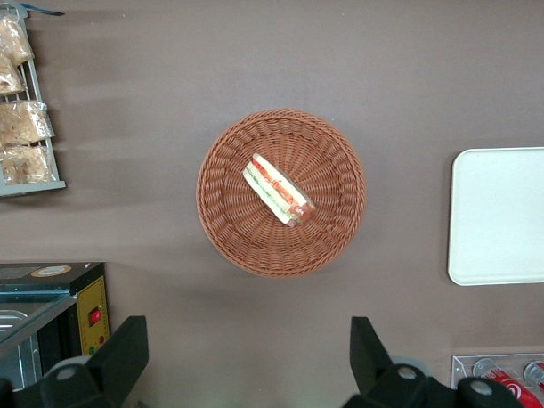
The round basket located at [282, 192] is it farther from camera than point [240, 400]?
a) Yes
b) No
b
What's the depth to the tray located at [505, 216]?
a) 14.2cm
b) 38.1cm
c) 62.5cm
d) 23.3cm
c
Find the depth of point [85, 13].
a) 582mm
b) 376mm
a
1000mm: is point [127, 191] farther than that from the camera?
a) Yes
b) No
b
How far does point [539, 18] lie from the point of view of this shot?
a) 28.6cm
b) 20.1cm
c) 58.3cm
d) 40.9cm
c
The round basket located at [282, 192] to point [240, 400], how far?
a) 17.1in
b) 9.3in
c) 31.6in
a
